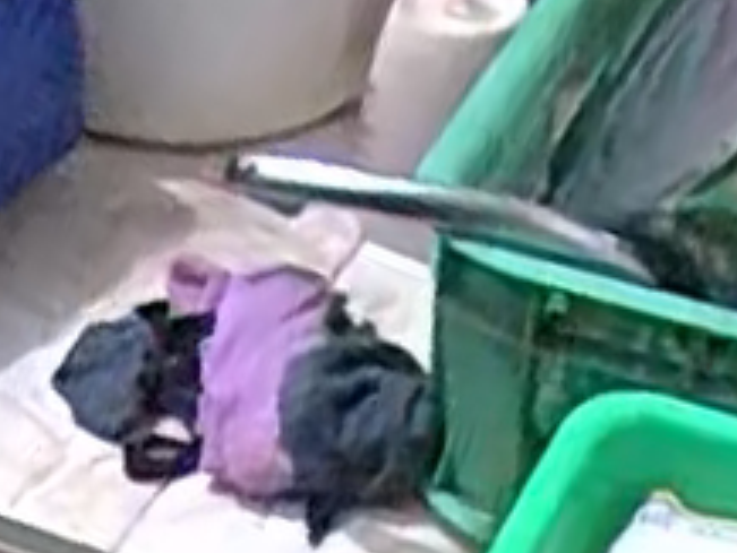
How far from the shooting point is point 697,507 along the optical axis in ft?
2.018

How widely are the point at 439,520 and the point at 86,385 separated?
159 mm

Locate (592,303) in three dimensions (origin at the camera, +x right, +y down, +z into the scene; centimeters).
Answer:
(7.3, 0.9, 65.1)

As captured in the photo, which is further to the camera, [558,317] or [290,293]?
[290,293]

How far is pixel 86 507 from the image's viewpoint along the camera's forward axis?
763 millimetres

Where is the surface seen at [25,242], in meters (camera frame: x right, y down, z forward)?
(-0.157, -0.016, 0.897)

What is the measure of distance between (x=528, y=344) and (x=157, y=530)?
0.171 m

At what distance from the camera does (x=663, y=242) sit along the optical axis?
0.677 m

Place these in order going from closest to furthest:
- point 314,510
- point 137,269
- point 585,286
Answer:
1. point 585,286
2. point 314,510
3. point 137,269

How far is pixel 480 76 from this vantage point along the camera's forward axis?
83.6 centimetres

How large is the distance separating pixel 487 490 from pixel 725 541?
0.450 feet

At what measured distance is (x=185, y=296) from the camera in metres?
0.806

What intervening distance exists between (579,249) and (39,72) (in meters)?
0.281

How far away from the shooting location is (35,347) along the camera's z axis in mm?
820

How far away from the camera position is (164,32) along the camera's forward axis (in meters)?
0.928

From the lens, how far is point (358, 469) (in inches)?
29.16

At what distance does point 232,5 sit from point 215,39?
0.072 ft

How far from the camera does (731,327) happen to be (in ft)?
2.093

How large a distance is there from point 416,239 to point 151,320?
0.428 ft

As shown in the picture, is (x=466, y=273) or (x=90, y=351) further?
(x=90, y=351)

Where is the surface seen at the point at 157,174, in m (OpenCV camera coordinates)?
(-0.098, -0.047, 0.916)

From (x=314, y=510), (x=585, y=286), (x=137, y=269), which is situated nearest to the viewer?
(x=585, y=286)

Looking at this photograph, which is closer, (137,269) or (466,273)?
(466,273)
